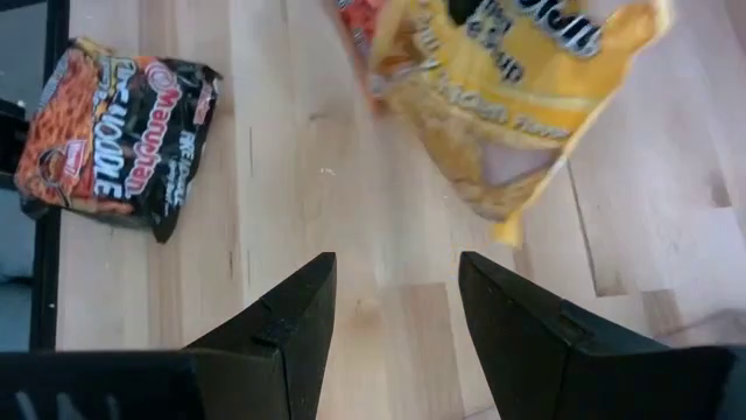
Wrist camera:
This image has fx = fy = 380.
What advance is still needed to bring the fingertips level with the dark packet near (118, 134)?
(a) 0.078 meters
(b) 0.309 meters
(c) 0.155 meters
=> c
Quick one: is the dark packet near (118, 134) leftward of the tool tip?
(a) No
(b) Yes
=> b
